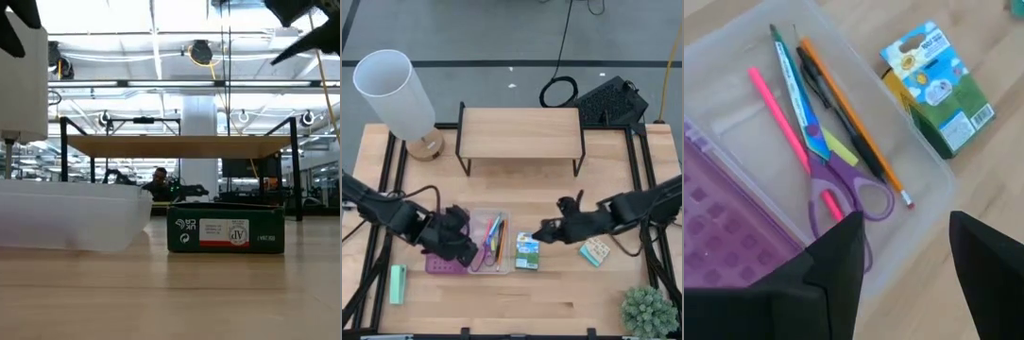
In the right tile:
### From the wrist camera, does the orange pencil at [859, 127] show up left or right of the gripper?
left

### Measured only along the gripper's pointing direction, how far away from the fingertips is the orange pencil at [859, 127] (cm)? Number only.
16.9

